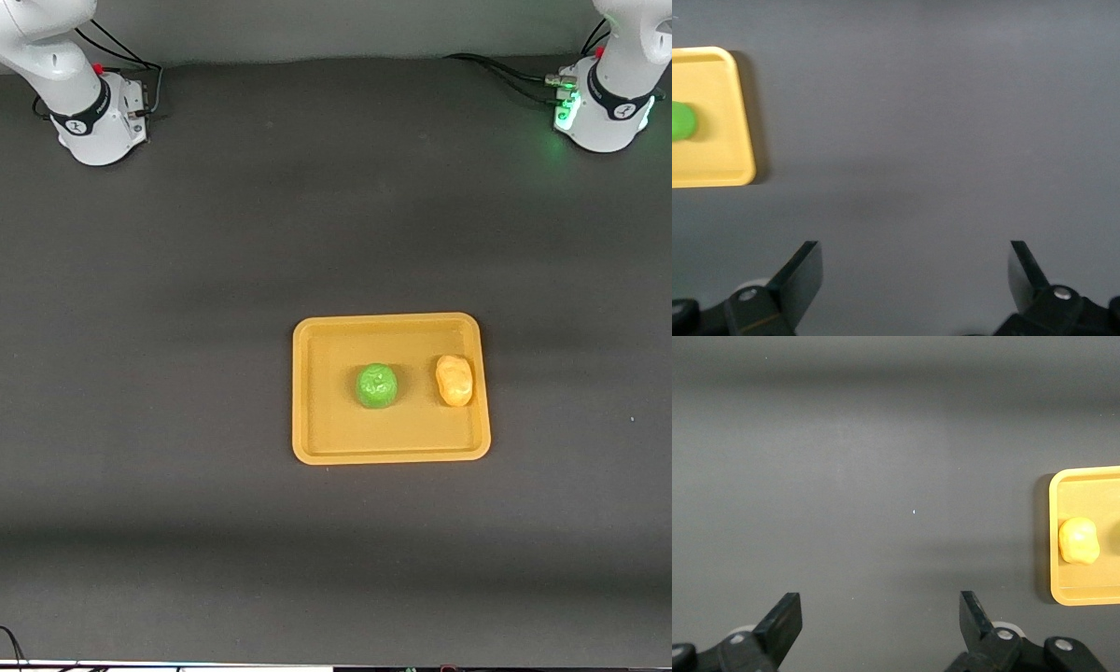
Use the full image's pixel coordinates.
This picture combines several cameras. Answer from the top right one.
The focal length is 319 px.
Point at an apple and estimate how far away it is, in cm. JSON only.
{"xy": [677, 120], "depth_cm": 57.5}
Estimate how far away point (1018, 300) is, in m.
0.130
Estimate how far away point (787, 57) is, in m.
0.589
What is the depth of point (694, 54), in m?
0.571
